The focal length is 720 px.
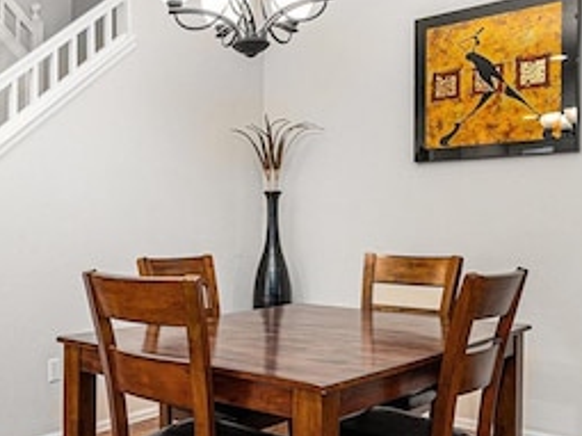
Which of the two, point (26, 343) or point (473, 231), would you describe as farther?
point (473, 231)

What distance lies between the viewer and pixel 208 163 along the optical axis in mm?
4478

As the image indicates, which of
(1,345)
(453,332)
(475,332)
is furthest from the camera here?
(1,345)

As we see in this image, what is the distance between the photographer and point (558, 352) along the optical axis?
3.90 meters

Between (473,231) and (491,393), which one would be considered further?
(473,231)

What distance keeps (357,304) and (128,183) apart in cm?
156

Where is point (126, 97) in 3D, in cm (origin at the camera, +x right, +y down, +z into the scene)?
(-91, -67, 390)

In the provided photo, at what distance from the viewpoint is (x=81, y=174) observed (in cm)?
359

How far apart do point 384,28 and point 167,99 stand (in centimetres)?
133

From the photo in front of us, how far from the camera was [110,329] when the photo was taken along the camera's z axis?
193 centimetres

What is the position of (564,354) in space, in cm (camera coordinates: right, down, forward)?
(130, 68, 388)

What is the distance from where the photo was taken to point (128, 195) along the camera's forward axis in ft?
12.8

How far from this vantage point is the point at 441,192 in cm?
423

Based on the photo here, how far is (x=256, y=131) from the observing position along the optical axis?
4.83 m

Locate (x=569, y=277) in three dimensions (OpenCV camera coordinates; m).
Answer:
(1.31, 0.30, 3.87)

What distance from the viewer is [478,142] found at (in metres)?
4.08

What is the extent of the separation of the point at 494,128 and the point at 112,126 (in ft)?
6.50

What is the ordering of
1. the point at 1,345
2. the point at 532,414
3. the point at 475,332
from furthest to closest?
the point at 532,414 > the point at 1,345 > the point at 475,332

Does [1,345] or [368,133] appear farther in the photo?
[368,133]

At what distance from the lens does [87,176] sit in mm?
3631

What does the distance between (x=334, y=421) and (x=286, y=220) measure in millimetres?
3098

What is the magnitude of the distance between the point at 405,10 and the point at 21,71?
222 cm

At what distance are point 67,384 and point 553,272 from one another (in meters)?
2.62
